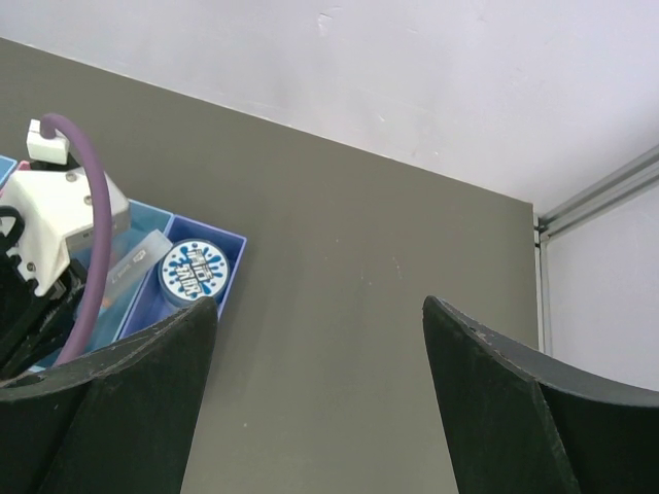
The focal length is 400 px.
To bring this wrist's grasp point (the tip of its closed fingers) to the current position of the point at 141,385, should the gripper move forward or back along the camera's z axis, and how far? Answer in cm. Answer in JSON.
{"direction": "back", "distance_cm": 6.1}

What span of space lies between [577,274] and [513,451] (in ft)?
1.839

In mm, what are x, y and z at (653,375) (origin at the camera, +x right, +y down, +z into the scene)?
(340, 131, 419)

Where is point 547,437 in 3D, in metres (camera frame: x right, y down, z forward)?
(0.036, 0.031, 0.066)

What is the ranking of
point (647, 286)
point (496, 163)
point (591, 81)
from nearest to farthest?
point (591, 81) → point (647, 286) → point (496, 163)

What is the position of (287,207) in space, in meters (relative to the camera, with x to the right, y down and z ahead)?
(-0.052, -0.053, 0.502)

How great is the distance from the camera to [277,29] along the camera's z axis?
0.422 metres

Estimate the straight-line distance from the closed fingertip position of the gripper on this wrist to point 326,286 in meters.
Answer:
0.329

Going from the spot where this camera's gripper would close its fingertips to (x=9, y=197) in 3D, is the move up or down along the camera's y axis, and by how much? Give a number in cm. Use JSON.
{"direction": "up", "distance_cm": 5.0}

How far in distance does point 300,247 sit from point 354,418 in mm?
202

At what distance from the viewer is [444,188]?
57.3cm

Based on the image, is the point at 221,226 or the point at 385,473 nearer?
the point at 385,473

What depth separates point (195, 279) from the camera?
1.224ft

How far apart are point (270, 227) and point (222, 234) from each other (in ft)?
0.303

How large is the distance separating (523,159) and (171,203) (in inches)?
17.58

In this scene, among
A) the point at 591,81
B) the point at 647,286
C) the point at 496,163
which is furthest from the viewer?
the point at 496,163

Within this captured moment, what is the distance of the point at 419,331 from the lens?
486mm

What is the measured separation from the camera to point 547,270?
1.955ft

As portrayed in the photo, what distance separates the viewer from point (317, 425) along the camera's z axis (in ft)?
1.374

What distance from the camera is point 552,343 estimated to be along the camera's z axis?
0.558m

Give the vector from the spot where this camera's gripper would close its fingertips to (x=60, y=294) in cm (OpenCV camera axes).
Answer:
(-16.5, 0.8, 10.1)

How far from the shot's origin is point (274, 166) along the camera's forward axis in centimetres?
51.8

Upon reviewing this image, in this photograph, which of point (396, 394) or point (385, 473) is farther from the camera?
point (396, 394)

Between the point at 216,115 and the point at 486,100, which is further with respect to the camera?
the point at 216,115

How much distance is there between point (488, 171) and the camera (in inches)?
22.02

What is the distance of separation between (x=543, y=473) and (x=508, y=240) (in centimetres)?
54.9

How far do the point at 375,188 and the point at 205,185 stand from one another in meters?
0.219
